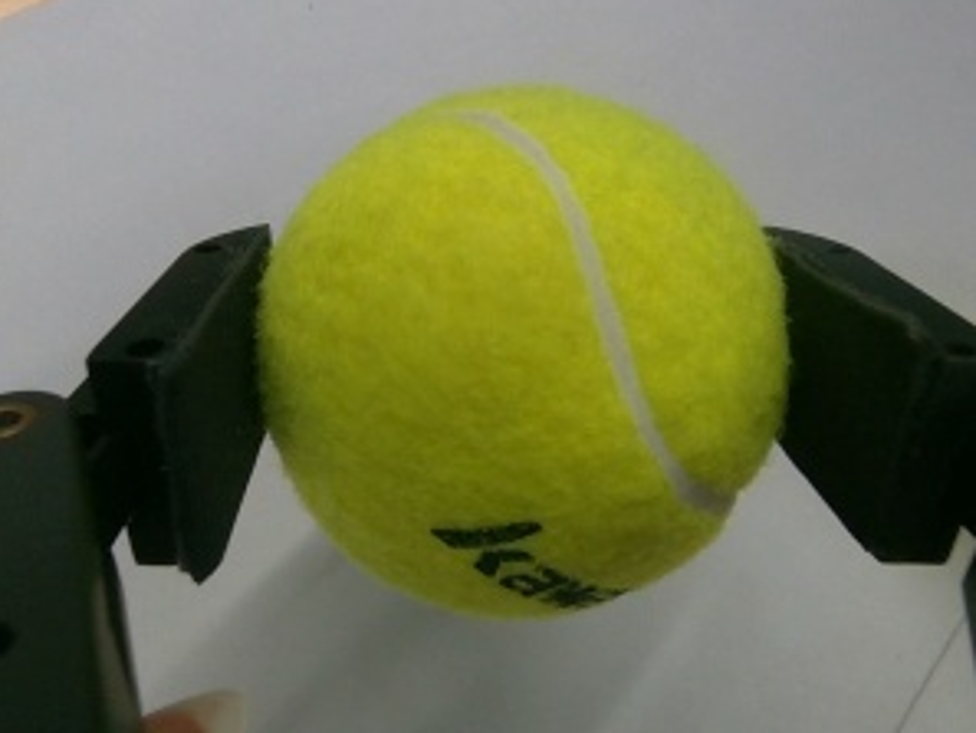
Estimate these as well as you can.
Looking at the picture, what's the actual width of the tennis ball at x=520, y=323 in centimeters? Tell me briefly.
About 5.5 centimeters, judging by the image.

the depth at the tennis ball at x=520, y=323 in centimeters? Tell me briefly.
Estimated at 5.8 centimeters.

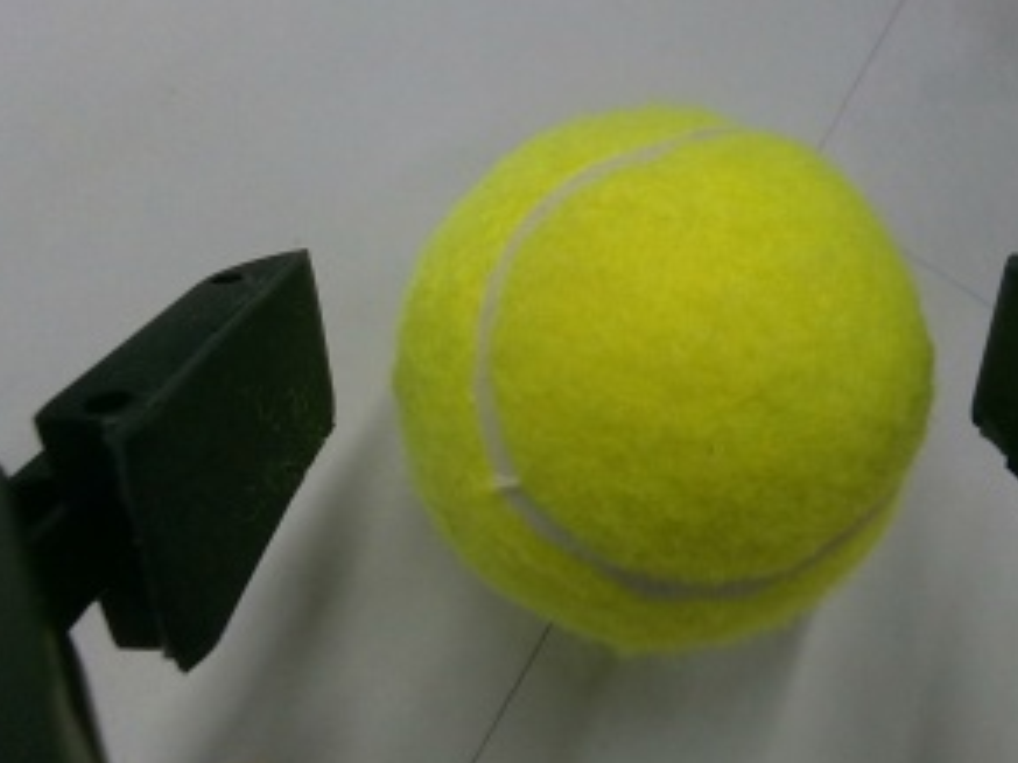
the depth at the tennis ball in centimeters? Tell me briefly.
Estimated at 6.8 centimeters.

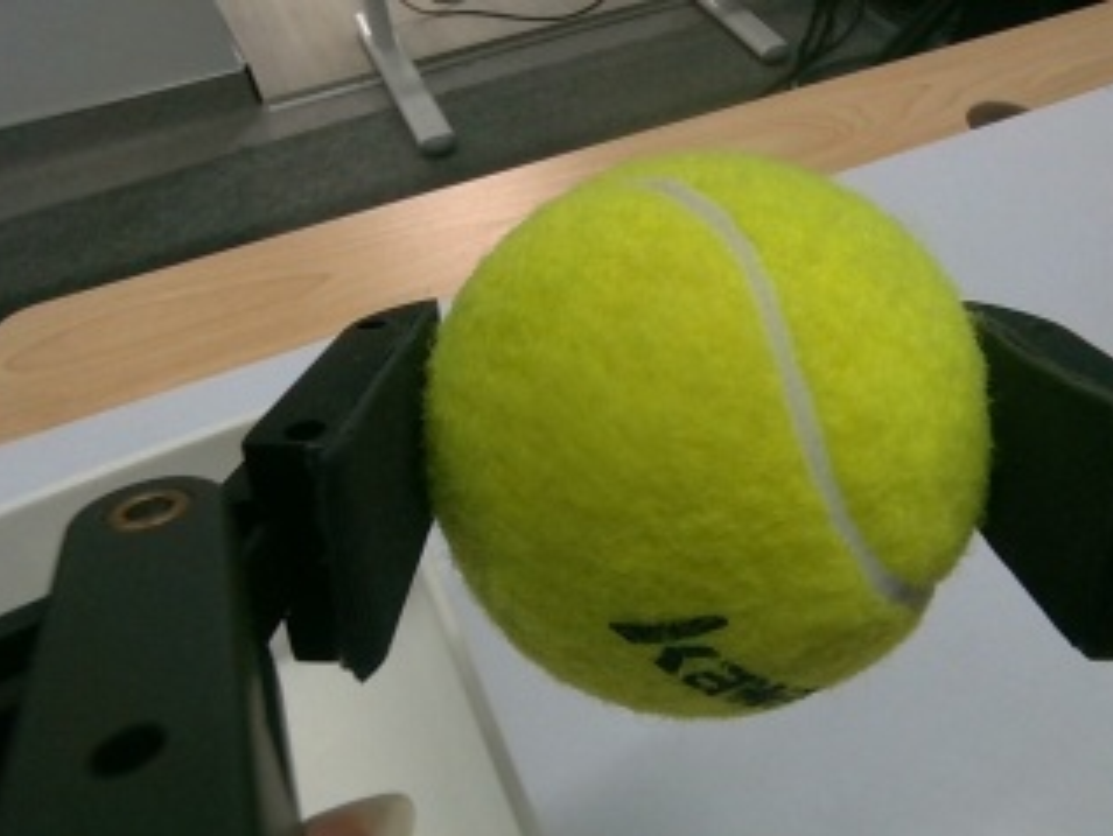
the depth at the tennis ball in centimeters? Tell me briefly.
Estimated at 5.9 centimeters.

